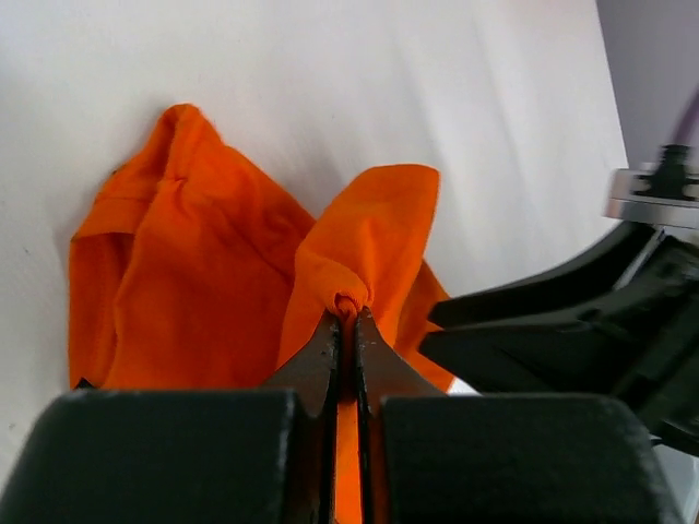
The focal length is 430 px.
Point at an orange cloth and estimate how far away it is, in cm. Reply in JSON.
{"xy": [190, 295], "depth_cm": 20.9}
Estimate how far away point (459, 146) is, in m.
0.35
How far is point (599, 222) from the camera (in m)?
0.52
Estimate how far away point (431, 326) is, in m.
0.26
